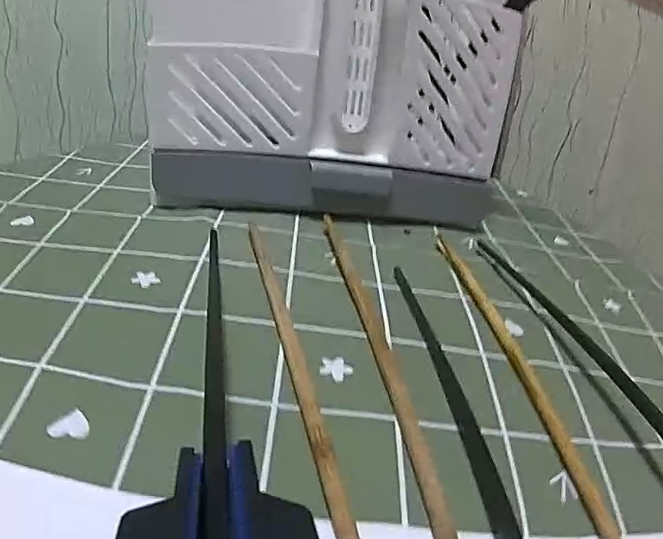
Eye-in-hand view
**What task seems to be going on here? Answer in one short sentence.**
A gripper seems to be picking up chopsticks, perhaps to put them in the holder.

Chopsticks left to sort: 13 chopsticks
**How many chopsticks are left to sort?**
13 chopsticks

**Are the camera and pixel (519, 256) less than 30 inches apart? Yes or no?**
yes

**ok so the green checked cloth at (72, 317) and pixel (584, 179), which one is further away from the camera in this shot
Answer in a sentence.**
I'd go with pixel (584, 179).

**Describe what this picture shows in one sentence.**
Several brown and black chopsticks lie on a green checked cloth in front of a white and grey slotted holder, with a dark gripper at the bottom edge.

**Depth estimate for the white utensil holder at (320, 84), please. I need it in inches. Tell me briefly.**
12.6 inches or so.

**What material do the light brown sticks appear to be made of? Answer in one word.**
Wood

**Measure how far pixel (357, 294) and the green checked cloth at (72, 317) are from each other. I need it in inches. Answer in a sentence.**
It's about 5.5 inches.

